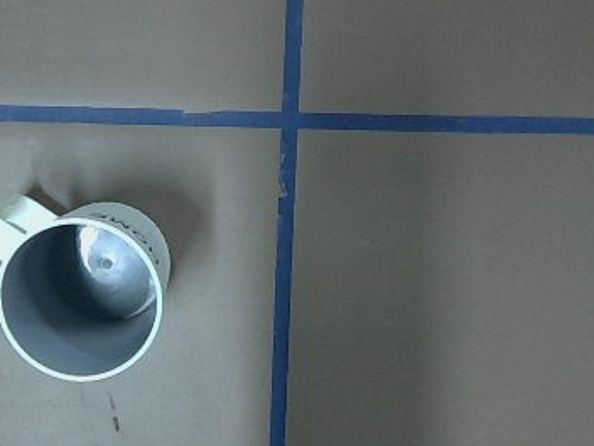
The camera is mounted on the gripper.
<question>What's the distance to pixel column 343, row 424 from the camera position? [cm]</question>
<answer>50.4 cm</answer>
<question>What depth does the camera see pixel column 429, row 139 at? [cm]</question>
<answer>48.2 cm</answer>
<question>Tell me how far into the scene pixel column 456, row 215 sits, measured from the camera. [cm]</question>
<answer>49.0 cm</answer>
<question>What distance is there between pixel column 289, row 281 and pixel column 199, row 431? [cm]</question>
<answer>11.3 cm</answer>
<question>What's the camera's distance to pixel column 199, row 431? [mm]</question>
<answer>497 mm</answer>
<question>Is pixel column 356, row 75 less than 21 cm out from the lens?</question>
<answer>No</answer>
